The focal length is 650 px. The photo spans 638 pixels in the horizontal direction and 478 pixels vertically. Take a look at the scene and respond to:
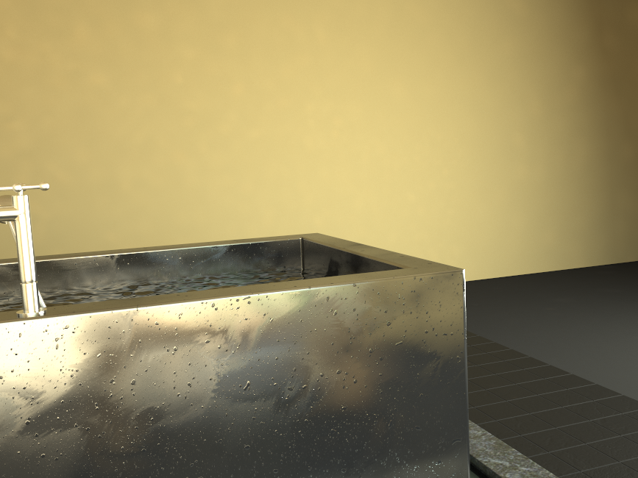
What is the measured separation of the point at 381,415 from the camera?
147cm

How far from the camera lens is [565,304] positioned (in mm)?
4395

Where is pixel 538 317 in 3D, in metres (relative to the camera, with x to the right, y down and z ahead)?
(1.38, 0.49, 4.07)

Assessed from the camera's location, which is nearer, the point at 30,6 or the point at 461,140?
the point at 30,6

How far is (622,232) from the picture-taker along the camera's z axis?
5891 millimetres

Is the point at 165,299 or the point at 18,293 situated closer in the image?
the point at 165,299

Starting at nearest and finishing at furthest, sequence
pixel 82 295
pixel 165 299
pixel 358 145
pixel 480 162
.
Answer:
1. pixel 165 299
2. pixel 82 295
3. pixel 358 145
4. pixel 480 162

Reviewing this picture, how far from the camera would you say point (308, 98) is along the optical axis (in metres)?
4.83

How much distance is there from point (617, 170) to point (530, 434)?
415 centimetres

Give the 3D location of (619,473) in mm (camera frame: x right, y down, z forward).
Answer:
(946, 736, 2037)

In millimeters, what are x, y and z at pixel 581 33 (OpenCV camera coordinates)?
(2257, -1767, 5559)

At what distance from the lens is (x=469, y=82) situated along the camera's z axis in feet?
17.2

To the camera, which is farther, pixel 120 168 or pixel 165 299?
pixel 120 168

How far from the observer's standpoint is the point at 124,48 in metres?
4.39

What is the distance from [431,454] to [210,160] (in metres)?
3.45

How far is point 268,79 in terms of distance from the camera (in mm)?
4719

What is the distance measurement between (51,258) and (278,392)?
1.11 meters

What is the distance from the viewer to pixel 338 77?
192 inches

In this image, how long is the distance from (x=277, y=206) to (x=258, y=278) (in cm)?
262

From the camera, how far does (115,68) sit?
4380mm

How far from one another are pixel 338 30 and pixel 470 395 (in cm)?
308

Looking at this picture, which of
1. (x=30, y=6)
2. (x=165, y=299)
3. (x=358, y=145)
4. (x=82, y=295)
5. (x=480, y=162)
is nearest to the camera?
(x=165, y=299)

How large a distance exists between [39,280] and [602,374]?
94.4 inches
